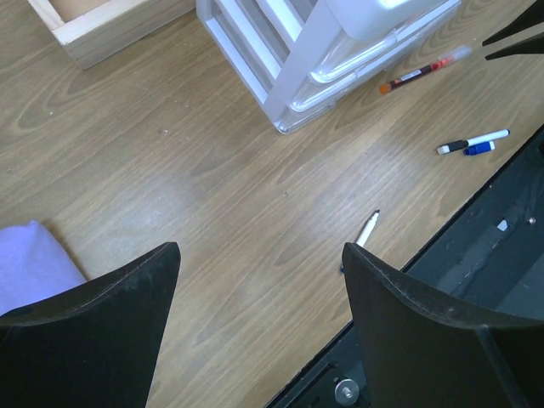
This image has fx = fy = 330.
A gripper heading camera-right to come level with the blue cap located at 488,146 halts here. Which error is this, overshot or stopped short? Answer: stopped short
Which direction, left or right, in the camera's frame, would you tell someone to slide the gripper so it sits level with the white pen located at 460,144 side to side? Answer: right
